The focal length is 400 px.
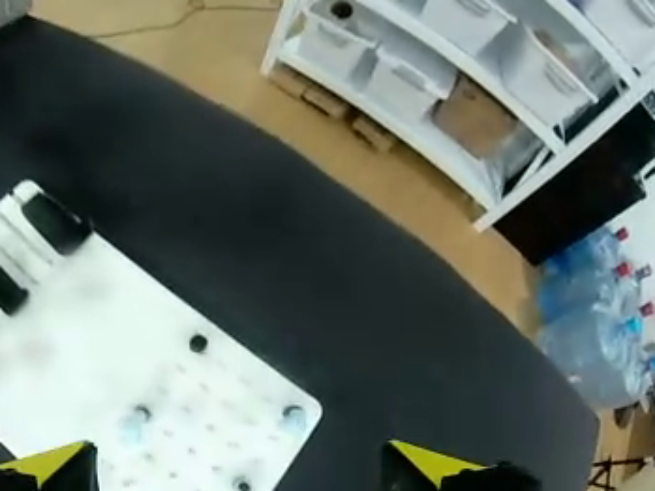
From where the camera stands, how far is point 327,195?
370mm

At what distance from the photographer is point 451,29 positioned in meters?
1.18

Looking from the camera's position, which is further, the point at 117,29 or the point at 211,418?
the point at 117,29

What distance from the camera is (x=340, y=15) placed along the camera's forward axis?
3.993 ft

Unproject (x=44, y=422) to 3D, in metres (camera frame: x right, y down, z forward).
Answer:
(-0.174, 0.106, 0.181)

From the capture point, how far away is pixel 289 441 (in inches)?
9.55

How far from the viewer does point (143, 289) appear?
0.25 m

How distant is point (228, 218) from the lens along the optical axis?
0.32m

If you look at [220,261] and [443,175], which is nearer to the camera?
[220,261]

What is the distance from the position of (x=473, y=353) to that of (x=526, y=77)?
114.3 cm

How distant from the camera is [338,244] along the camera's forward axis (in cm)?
34.7

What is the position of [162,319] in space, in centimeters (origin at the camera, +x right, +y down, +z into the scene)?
(-11.1, 4.9, 24.8)

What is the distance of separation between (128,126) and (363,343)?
0.28m

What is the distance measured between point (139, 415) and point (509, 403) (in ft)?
1.11

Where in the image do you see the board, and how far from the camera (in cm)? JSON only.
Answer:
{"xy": [76, 364], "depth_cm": 20.8}

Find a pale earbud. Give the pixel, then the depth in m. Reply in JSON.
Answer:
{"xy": [134, 428], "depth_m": 0.205}

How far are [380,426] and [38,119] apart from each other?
408mm

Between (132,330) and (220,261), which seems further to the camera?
(220,261)

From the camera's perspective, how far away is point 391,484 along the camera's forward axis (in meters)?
0.10
